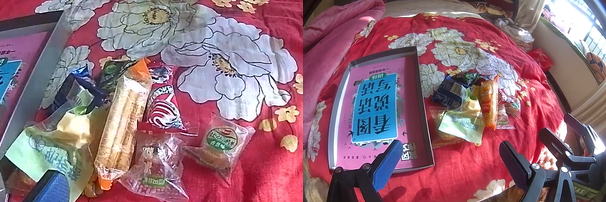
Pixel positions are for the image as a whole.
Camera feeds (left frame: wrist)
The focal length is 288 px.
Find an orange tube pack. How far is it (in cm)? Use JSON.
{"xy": [123, 122], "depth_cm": 21.3}
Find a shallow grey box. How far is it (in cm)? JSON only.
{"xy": [55, 37], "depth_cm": 34.8}
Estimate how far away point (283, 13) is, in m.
0.370
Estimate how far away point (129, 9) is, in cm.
42.0
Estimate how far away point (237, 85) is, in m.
0.289
